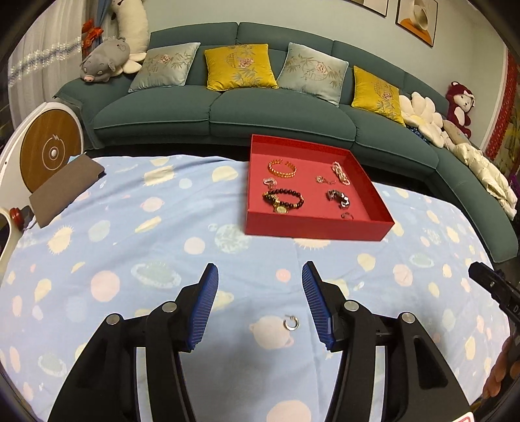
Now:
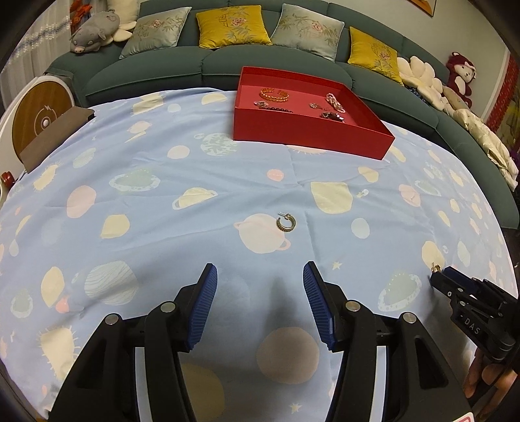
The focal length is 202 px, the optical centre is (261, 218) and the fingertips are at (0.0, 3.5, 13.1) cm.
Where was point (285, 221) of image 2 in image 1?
[291, 321]
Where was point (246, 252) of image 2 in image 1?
[259, 349]
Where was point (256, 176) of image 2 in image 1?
[266, 278]
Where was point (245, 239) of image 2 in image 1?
[257, 338]
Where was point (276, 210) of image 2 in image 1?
[283, 312]
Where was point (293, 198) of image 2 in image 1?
[298, 301]
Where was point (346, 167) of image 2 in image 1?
[346, 258]
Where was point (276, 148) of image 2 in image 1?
[284, 245]
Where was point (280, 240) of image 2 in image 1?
[286, 338]
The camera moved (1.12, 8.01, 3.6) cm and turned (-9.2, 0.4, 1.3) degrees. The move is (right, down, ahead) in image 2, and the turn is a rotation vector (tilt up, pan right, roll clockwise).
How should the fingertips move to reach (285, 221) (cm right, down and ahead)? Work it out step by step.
Match in image 1: (291, 321)
Lens distortion: too large to triangulate
Depth by eye ≈ 18.6 cm
Right of the camera = (x - centre x) * depth / focal length = (285 - 261) * 18.6 / 202 = 2.2 cm
Down from the camera = (y - centre y) * depth / focal length = (221 - 218) * 18.6 / 202 = 0.3 cm
From the fingertips = (right, down, depth) - fingertips = (2.2, 0.3, 18.6) - (0.0, 3.5, 13.1) = (2.2, -3.2, 5.5) cm
Between the fingers? no
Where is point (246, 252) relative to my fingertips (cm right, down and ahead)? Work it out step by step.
Match in image 1: (259, 349)
Lens distortion: too large to triangulate
Depth by eye ≈ 16.4 cm
Right of the camera = (x - centre x) * depth / focal length = (246 - 261) * 16.4 / 202 = -1.2 cm
Down from the camera = (y - centre y) * depth / focal length = (252 - 218) * 16.4 / 202 = 2.8 cm
From the fingertips = (right, down, depth) - fingertips = (-1.2, 2.8, 16.4) - (0.0, 3.5, 13.1) = (-1.2, -0.7, 3.3) cm
Between the fingers? no
